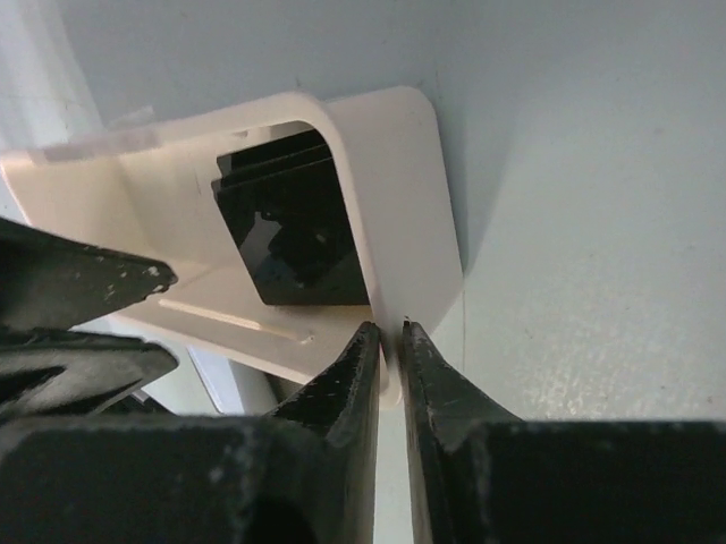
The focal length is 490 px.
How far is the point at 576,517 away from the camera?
0.097 ft

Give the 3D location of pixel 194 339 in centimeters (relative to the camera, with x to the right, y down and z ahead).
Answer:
(-7.5, 3.0, 22.4)

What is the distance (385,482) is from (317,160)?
0.715 ft

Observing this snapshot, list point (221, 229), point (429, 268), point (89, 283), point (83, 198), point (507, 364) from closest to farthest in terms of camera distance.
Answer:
1. point (429, 268)
2. point (507, 364)
3. point (89, 283)
4. point (221, 229)
5. point (83, 198)

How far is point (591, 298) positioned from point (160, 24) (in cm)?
22.7

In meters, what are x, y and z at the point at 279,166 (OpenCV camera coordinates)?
(-0.030, -0.038, 0.179)

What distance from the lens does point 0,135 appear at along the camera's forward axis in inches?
17.37

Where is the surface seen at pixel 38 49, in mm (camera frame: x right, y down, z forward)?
(-207, -142, 322)

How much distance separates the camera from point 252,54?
0.208 meters

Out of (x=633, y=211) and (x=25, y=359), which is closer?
(x=633, y=211)

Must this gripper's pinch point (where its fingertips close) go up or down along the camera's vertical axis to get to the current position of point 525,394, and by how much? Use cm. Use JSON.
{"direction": "down", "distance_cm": 3.3}

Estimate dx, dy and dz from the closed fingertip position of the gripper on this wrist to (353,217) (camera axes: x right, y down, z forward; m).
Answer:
(-0.011, -0.032, -0.022)

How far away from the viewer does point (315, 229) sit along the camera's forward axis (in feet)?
0.597

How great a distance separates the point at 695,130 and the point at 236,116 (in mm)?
122

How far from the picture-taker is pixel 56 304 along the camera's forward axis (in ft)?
0.718

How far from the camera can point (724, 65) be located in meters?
0.112

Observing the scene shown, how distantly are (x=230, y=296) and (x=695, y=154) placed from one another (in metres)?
0.203

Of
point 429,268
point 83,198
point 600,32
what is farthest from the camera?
point 83,198

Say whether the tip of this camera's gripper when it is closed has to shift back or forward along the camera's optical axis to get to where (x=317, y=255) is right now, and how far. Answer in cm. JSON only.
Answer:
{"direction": "forward", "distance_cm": 3.9}

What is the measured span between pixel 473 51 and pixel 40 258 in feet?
0.605

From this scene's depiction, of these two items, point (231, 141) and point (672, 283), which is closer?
point (672, 283)

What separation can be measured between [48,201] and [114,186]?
0.127ft

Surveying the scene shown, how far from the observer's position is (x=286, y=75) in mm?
201

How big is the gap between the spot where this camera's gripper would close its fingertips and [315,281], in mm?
56

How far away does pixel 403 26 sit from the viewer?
0.160 meters

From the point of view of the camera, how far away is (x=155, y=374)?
18.7 cm

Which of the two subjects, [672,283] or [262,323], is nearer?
[672,283]
